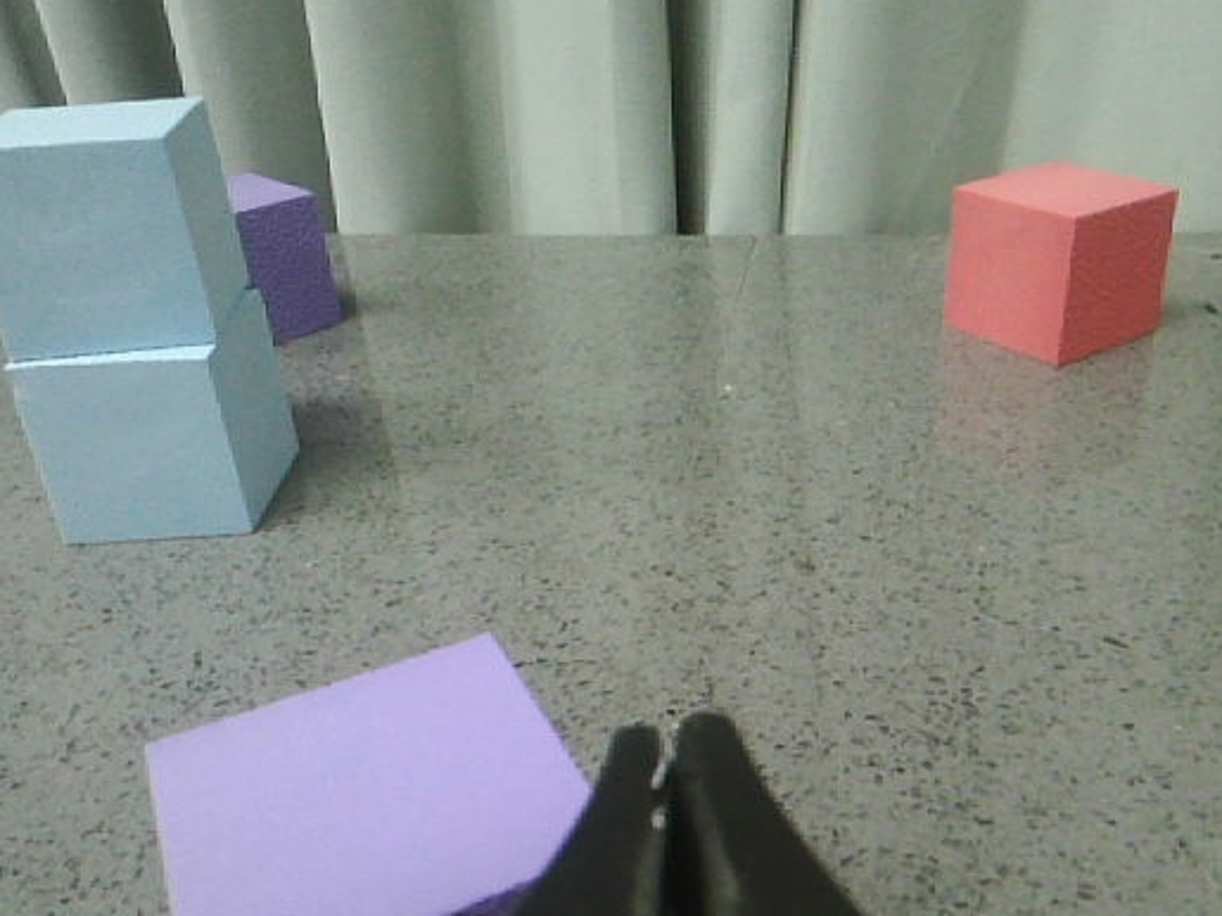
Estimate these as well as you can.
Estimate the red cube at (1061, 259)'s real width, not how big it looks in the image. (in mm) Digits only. 85
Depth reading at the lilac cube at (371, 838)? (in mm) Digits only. 175
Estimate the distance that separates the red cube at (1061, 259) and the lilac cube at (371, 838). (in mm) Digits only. 358
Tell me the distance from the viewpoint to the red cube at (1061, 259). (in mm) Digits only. 443
